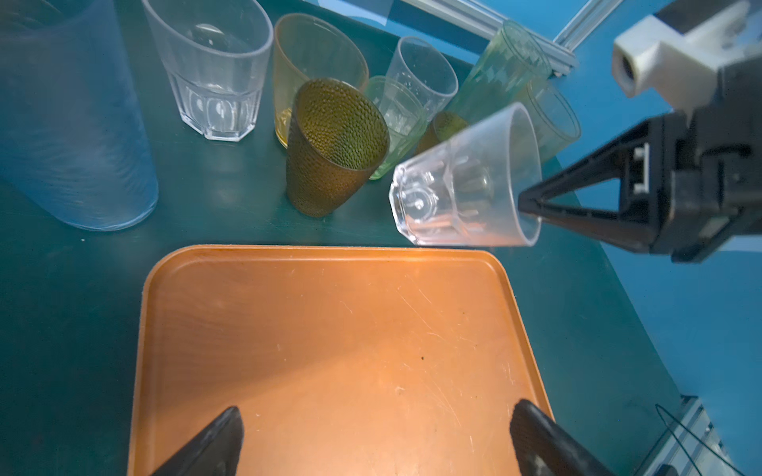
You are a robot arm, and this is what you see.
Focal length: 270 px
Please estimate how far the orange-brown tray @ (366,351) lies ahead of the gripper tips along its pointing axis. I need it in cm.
The orange-brown tray @ (366,351) is 12.2 centimeters ahead.
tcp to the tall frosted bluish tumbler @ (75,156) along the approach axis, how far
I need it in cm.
Roughly 8.0 centimeters ahead of the tips.
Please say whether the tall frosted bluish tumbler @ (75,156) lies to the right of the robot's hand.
no
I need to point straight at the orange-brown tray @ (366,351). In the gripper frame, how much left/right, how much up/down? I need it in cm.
The sideways and vertical offset from the gripper's axis to the orange-brown tray @ (366,351) is 0.6 centimeters left and 9.0 centimeters down.
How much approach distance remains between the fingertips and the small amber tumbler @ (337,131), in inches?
8.1 inches in the pointing direction.
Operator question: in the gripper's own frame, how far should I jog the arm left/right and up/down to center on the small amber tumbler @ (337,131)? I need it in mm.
The gripper should go 32 millimeters left and 77 millimeters up.
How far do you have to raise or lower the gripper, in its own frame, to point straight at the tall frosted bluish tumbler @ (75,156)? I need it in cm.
It's 7.3 centimeters up.
